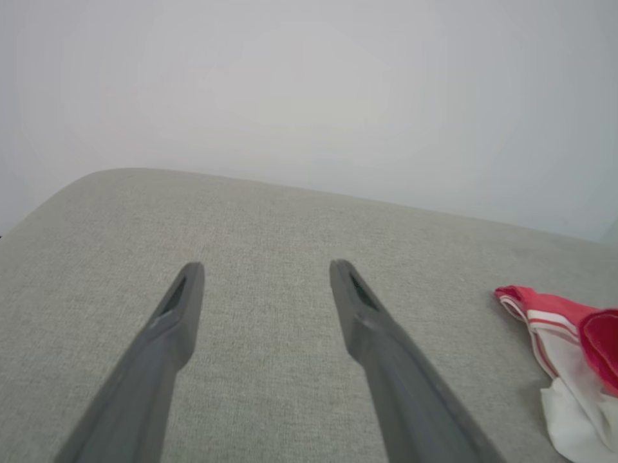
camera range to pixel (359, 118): 567 mm
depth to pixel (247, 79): 513 mm
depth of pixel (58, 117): 521 mm
